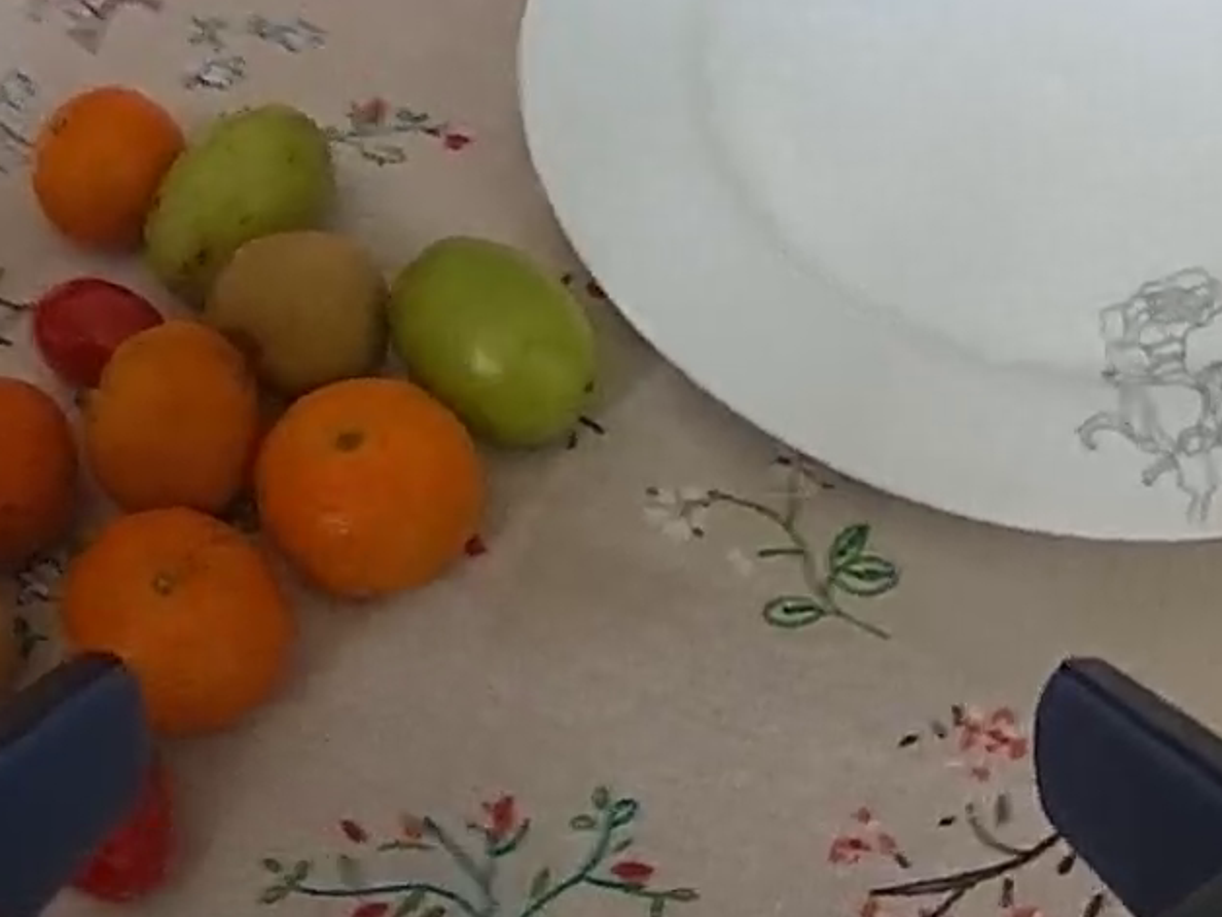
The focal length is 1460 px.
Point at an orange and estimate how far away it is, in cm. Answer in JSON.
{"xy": [172, 588], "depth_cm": 19.2}
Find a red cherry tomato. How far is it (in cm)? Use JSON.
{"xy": [84, 316], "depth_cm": 23.4}
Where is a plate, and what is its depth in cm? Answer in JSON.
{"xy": [1057, 141], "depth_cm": 25.7}
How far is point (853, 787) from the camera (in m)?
0.19
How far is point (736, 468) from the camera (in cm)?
22.5
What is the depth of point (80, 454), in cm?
23.1
